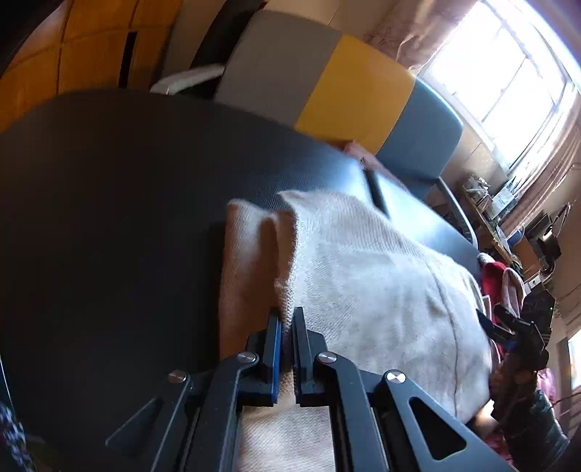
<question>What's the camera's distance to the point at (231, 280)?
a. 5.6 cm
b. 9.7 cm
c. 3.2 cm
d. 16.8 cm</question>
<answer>d.</answer>
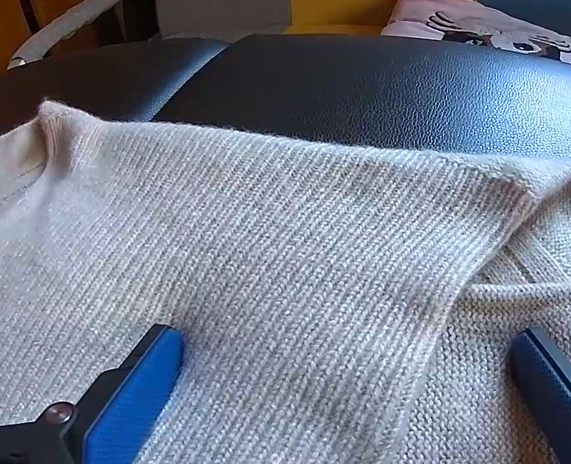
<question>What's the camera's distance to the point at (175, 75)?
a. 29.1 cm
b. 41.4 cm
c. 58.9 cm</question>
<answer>a.</answer>
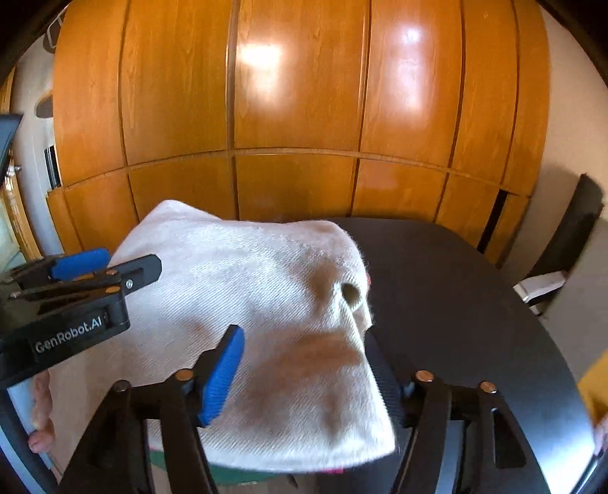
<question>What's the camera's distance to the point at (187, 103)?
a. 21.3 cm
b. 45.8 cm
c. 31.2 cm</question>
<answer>b.</answer>
